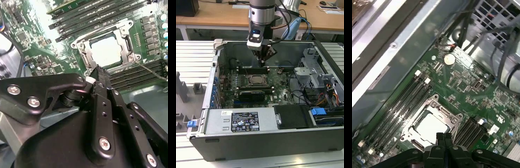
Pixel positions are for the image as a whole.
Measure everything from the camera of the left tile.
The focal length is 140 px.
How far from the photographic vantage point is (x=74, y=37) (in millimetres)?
223

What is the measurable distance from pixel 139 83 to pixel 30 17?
0.697 feet

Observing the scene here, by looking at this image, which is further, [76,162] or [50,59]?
[50,59]

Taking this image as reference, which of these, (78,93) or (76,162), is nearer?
(76,162)

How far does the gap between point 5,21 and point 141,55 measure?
8.89 inches

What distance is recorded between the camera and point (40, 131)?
70 millimetres

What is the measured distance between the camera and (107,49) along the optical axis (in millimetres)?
219

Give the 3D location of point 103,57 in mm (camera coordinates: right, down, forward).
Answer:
(32, -44, 227)

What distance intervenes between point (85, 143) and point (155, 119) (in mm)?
164

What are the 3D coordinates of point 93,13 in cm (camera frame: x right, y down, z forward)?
(1.4, -10.3, 20.1)

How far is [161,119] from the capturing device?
18.9cm

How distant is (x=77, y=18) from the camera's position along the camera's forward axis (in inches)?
8.10

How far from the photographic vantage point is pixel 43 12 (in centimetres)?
21.0

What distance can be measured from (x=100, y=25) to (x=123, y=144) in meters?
0.181

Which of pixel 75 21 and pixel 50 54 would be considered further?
pixel 50 54

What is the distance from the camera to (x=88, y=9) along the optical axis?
0.652 feet

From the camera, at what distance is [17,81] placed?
3.02 inches
